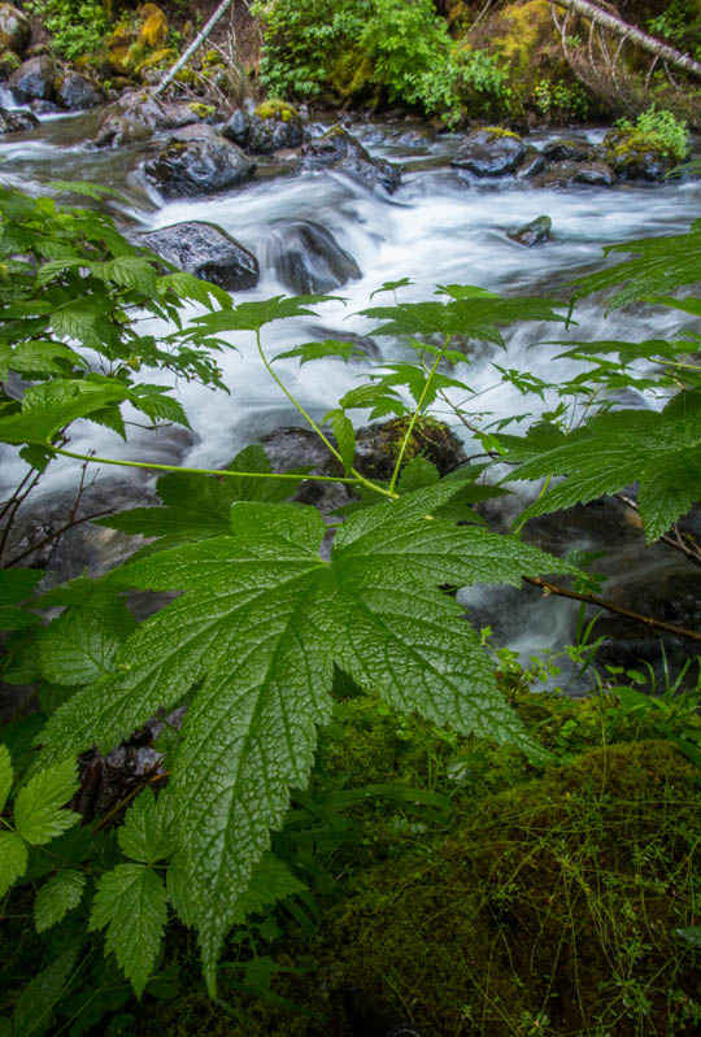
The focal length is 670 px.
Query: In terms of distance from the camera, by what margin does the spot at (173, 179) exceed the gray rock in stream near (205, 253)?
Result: About 45.6 in
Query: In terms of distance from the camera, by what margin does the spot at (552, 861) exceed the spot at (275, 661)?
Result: About 11.0 in
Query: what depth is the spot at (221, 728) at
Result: About 27.8 in
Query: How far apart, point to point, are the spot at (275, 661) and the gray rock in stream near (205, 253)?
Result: About 136.8 in
